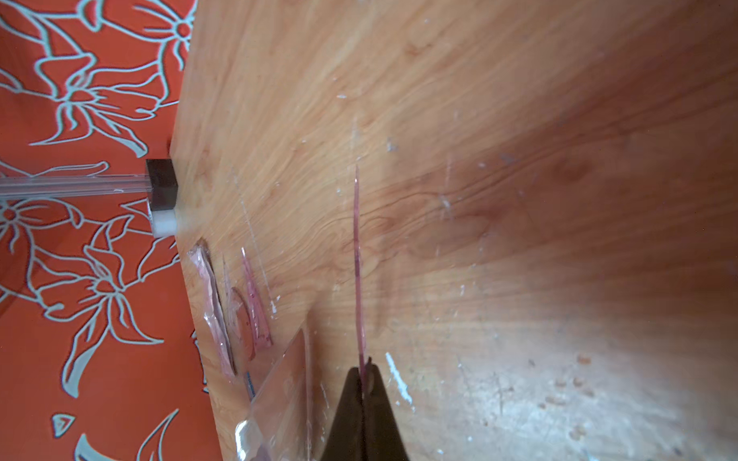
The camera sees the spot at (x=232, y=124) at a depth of 0.305 m.
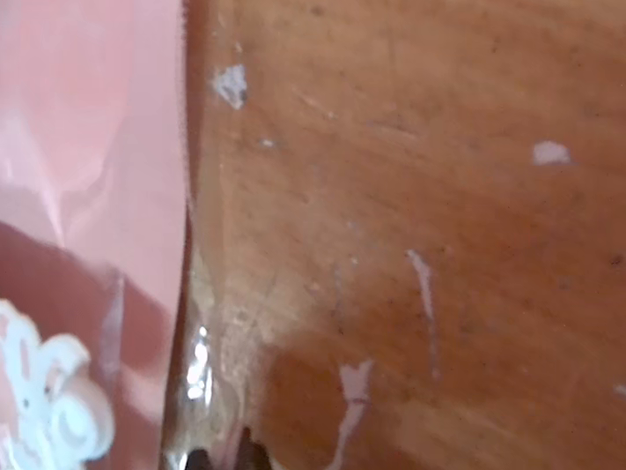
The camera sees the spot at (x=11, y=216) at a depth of 0.111 m.
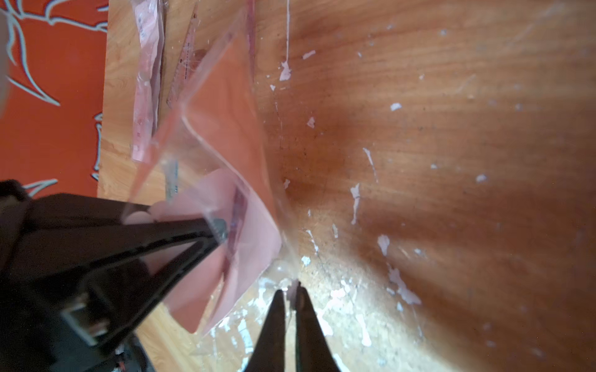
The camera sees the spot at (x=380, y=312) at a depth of 0.110 m.
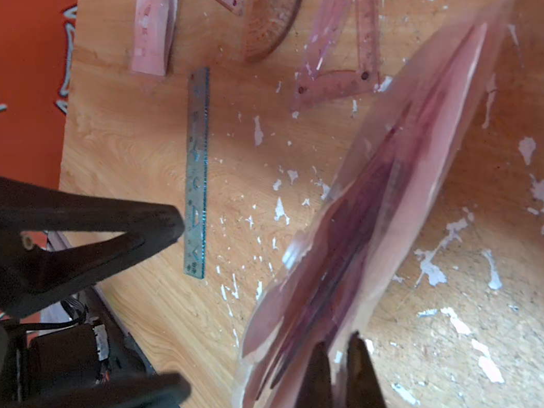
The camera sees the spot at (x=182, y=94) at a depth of 0.324 m.
